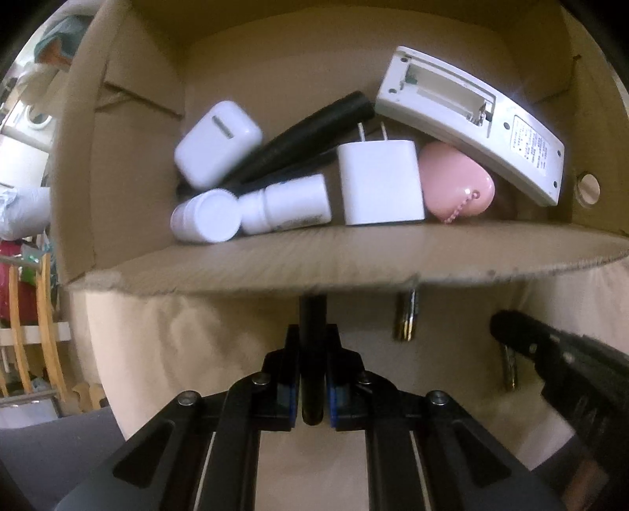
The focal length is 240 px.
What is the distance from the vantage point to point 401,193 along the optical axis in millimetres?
112

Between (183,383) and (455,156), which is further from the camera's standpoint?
(183,383)

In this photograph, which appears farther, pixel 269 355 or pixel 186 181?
pixel 186 181

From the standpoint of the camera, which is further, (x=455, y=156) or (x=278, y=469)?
(x=278, y=469)

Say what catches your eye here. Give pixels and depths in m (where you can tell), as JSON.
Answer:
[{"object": "cardboard box", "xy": [275, 260]}, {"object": "black stick", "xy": [313, 342], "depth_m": 0.093}]

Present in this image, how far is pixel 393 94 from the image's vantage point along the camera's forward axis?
0.097m

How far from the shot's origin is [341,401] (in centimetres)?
7.1

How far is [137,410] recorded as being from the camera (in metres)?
0.145

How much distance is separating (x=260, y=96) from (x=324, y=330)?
0.148m

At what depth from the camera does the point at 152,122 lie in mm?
102

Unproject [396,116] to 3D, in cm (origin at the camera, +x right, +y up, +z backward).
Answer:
(4.7, 8.4, -11.0)

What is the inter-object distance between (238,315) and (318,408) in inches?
2.78

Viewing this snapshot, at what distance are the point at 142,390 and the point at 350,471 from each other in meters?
0.172

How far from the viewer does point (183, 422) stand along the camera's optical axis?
0.170 ft

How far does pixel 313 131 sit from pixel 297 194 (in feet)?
0.125

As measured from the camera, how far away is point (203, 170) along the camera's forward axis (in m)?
0.127

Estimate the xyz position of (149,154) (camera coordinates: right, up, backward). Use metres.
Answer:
(-0.093, 0.065, -0.105)

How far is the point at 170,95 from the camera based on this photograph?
0.112 metres
